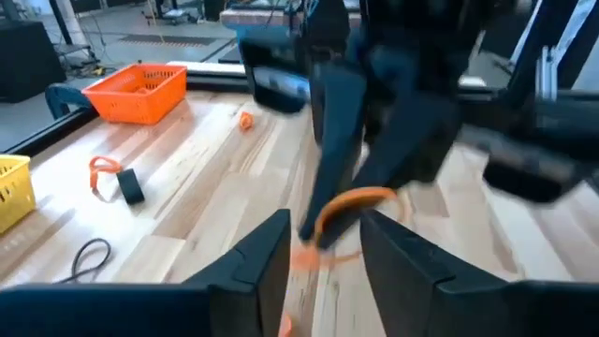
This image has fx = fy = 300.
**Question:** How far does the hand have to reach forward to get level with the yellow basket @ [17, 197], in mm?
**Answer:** 179 mm

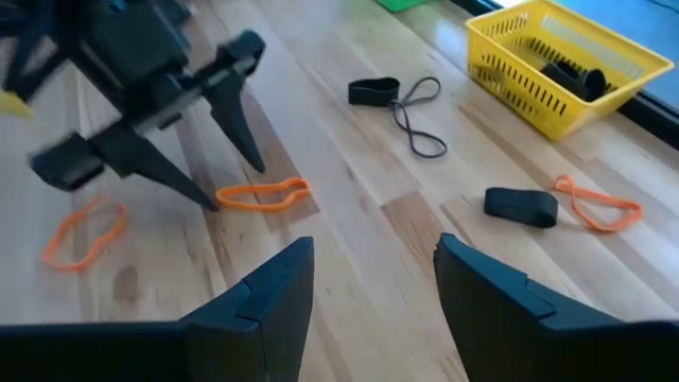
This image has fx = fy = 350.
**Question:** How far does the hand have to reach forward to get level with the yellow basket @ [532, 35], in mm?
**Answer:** 338 mm

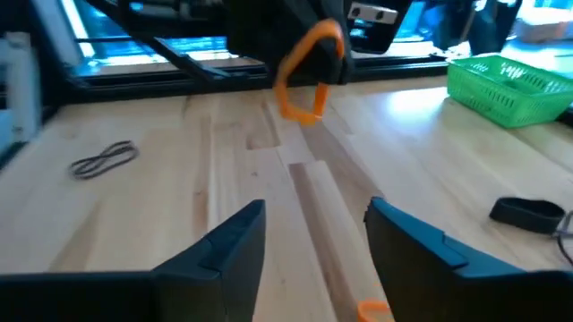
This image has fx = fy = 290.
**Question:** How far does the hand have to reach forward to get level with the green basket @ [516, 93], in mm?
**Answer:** 283 mm

